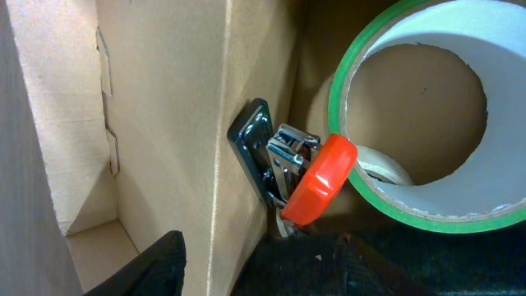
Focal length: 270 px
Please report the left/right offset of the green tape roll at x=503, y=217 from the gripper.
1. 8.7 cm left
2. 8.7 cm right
2
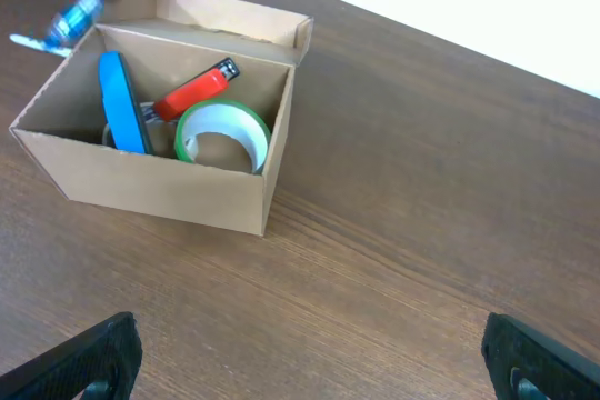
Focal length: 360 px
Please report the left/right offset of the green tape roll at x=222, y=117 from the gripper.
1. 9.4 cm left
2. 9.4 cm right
1
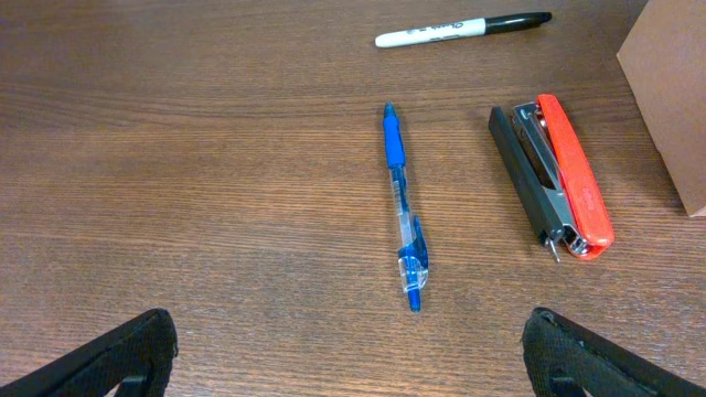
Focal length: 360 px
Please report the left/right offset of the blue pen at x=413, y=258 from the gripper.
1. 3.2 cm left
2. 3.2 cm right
2
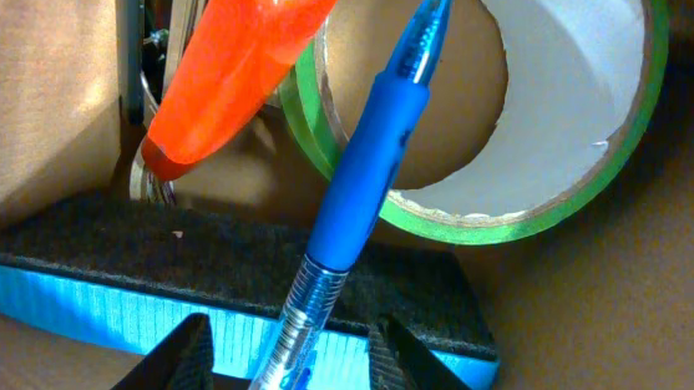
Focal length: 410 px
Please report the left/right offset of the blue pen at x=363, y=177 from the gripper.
1.4 cm right.
